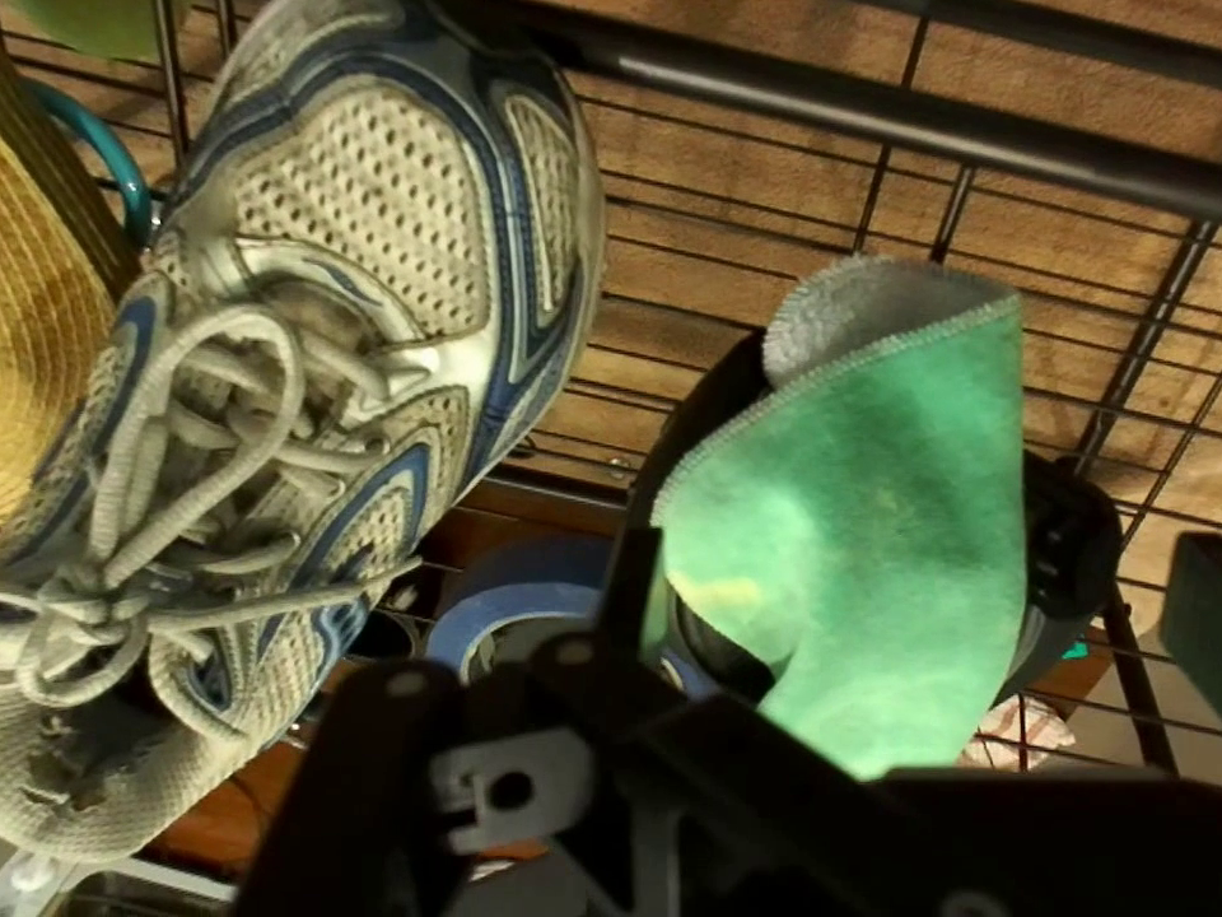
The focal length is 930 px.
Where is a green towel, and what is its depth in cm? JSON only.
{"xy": [838, 513], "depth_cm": 23.3}
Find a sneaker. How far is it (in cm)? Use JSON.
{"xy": [357, 313], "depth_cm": 21.9}
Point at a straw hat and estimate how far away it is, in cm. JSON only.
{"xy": [23, 256], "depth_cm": 25.3}
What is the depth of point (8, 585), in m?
0.205
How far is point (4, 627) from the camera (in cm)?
20.9
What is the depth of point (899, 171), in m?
0.534
